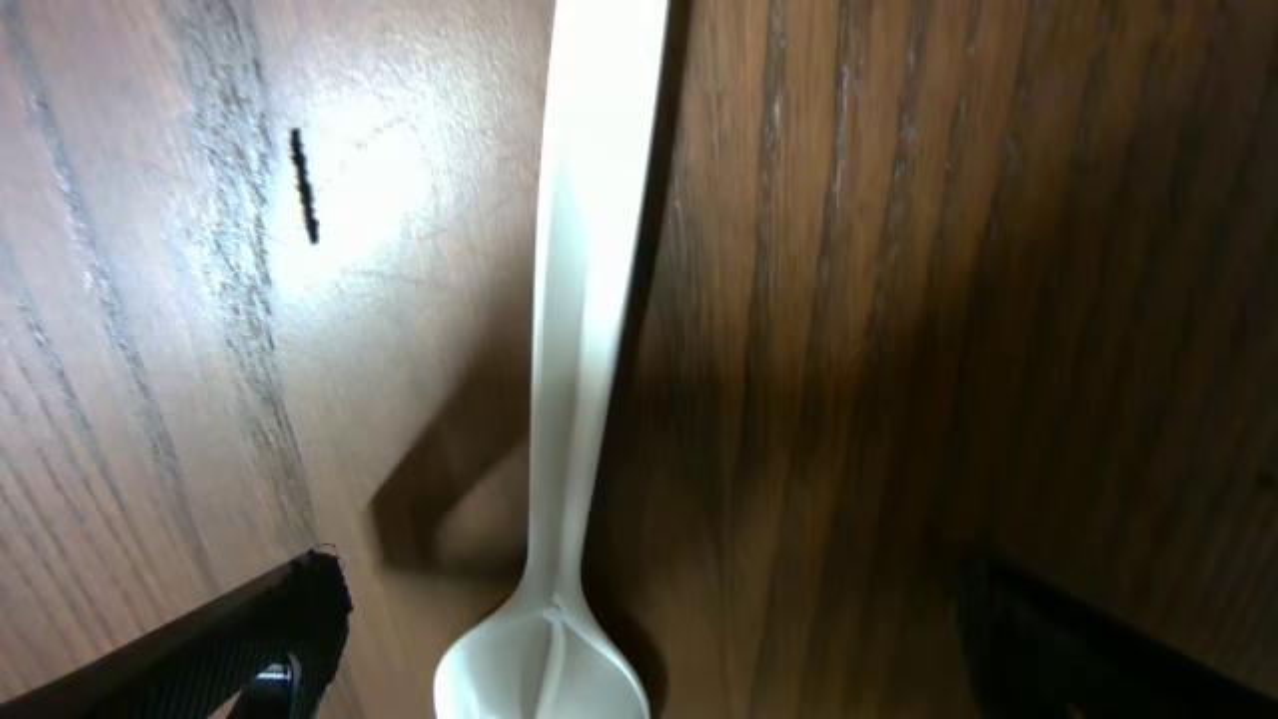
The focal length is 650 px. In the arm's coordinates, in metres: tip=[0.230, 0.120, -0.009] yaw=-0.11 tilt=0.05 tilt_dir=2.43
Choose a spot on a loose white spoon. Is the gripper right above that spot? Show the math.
Loose white spoon: at (570, 380)
Going straight down, the gripper lands at: (640, 564)
Error right in the picture ≈ -0.009 m
Error up in the picture ≈ 0.031 m
Picture right, in the arm's axes = (cos(yaw), sin(yaw)) = (cos(-0.11), sin(-0.11)) = (0.994, -0.110)
Picture up, in the arm's axes = (-sin(yaw), cos(yaw)) = (0.110, 0.994)
Move = error right × picture right + error up × picture up = -0.009 × (0.994, -0.110) + 0.031 × (0.110, 0.994) = (-0.006, 0.032) m
Target = tip + move = (0.230, 0.120) + (-0.006, 0.032) = (0.224, 0.152) m
Length of the move = √((-0.006)² + 0.032²) = 0.033 m
Lined up (within 0.02 m)? 0.033 ≥ 0.02, so no
